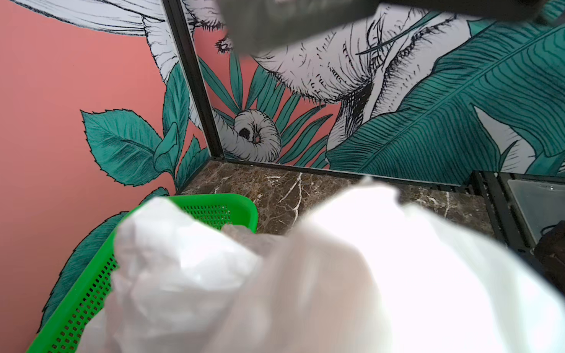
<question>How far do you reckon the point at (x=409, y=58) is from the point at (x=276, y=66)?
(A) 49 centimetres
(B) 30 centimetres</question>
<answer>(B)</answer>
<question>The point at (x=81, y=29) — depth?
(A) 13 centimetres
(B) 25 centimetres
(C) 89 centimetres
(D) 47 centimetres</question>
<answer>(D)</answer>
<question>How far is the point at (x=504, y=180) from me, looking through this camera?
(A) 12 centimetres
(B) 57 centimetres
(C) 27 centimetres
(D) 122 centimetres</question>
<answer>(B)</answer>
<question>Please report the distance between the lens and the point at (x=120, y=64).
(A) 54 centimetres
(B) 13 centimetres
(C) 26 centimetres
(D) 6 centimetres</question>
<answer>(A)</answer>
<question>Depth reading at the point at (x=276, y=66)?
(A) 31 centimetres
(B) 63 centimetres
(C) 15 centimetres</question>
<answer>(B)</answer>
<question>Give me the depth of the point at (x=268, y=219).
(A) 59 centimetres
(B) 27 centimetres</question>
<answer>(A)</answer>
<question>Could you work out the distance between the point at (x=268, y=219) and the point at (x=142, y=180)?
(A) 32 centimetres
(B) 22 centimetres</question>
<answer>(A)</answer>
